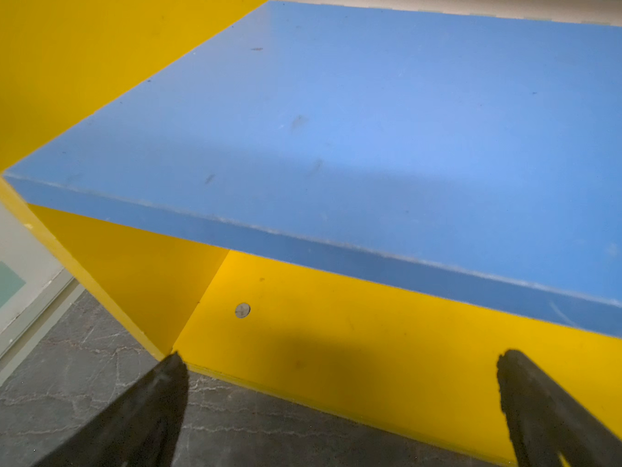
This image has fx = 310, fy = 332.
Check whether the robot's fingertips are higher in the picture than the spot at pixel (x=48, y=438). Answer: Yes.
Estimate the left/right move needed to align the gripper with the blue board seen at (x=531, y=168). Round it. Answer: Estimate: 6 centimetres to the right.
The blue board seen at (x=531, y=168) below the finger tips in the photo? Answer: No.
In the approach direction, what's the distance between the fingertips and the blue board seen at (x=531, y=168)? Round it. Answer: Roughly 3 centimetres ahead of the tips.
